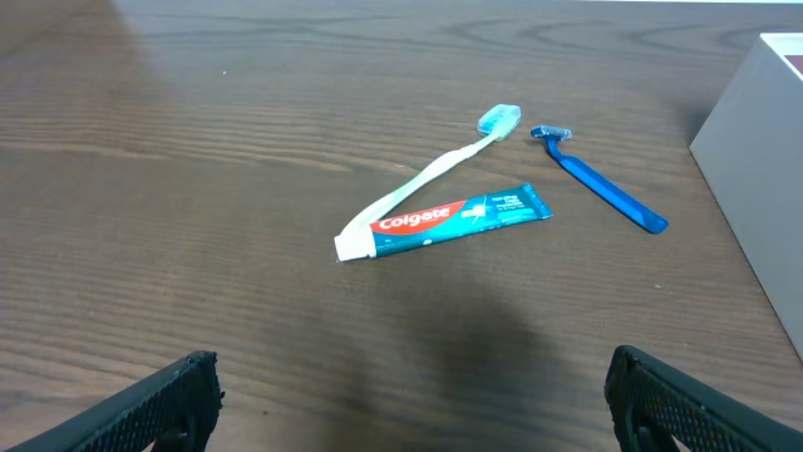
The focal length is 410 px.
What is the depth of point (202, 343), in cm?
23.2
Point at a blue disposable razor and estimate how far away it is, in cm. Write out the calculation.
Position in the image: (550, 133)
Edges: (542, 126), (656, 232)
Size in pixels = √((656 - 542)² + (232 - 126)²) = 156 px
Actual size ≈ 11.6 cm
Depth = focal length · actual size / size in pixels = 410 · 11.6 / 156 = 30.5 cm
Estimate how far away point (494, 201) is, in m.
0.28
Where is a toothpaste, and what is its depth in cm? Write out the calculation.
Position in the image: (499, 209)
Edges: (337, 247), (541, 199)
Size in pixels = √((541 - 337)² + (247 - 199)²) = 210 px
Actual size ≈ 14.4 cm
Depth = focal length · actual size / size in pixels = 410 · 14.4 / 210 = 28.1 cm
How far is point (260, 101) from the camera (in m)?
0.39
